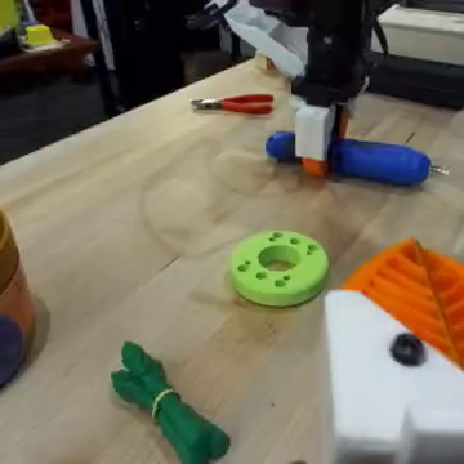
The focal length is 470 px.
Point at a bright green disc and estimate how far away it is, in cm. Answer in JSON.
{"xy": [273, 285], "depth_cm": 39.4}
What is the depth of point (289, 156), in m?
0.60
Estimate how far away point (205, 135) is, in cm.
67.9
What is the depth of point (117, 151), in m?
0.64
